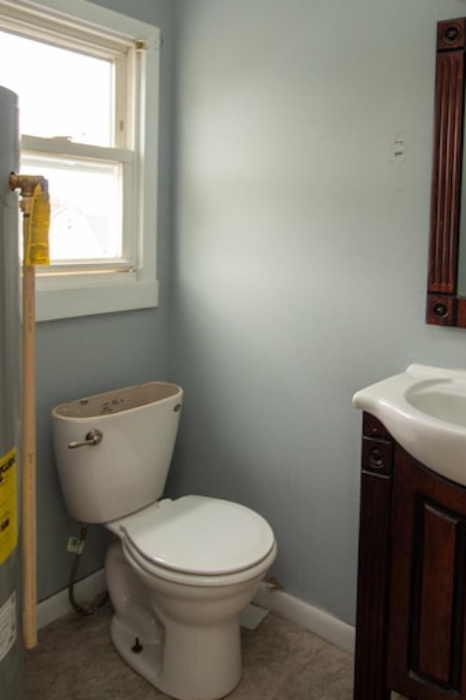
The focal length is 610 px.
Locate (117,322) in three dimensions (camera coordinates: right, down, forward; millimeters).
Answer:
(-395, -110, 2208)

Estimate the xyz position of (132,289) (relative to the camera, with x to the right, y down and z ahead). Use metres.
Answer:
(-0.35, -0.23, 2.21)

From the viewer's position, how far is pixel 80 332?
209 cm

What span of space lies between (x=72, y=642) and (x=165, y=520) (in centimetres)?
53

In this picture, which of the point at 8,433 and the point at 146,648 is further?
the point at 146,648

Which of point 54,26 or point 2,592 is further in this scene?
point 54,26

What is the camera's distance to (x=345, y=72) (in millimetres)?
1730

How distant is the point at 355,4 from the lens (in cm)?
168

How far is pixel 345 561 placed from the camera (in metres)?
1.97

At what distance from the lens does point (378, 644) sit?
59.7 inches

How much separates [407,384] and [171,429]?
2.88ft

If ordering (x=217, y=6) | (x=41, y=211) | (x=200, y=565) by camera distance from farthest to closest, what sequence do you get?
(x=217, y=6) → (x=200, y=565) → (x=41, y=211)

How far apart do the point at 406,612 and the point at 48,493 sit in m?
1.18

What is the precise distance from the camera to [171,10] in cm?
217

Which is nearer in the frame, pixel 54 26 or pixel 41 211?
pixel 41 211

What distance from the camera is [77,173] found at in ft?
6.88

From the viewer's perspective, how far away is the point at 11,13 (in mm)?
1808

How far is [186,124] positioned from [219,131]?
18cm

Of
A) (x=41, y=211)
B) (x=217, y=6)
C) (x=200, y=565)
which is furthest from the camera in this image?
(x=217, y=6)

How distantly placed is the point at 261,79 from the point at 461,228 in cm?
86

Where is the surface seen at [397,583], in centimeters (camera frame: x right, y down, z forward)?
(39, 53, 145)

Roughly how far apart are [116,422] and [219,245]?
0.69 meters

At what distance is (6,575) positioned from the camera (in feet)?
4.43
